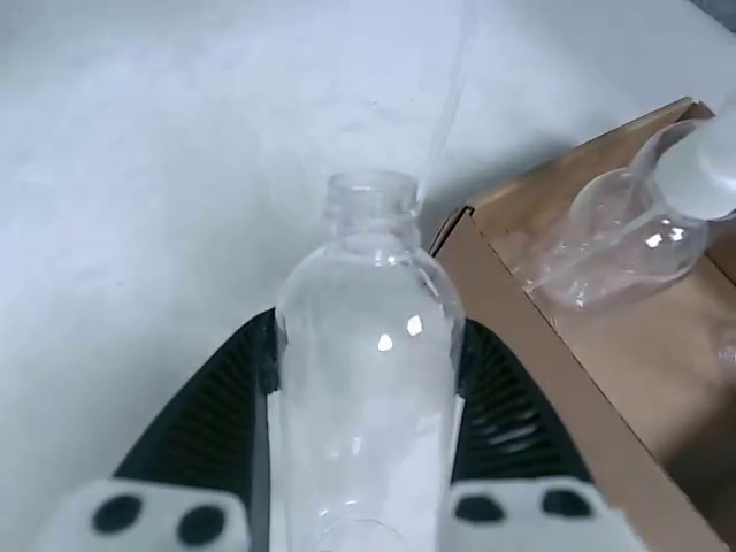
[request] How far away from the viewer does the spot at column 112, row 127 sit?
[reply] Around 0.257 meters
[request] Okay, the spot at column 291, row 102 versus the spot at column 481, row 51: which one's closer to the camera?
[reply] The spot at column 291, row 102
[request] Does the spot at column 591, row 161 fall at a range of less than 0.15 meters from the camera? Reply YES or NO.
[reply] NO
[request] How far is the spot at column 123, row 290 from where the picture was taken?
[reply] Around 0.219 meters
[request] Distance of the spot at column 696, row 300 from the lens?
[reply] Around 0.280 meters
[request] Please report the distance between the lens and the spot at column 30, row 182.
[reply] Around 0.234 meters
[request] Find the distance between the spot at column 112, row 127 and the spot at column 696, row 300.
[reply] Around 0.315 meters
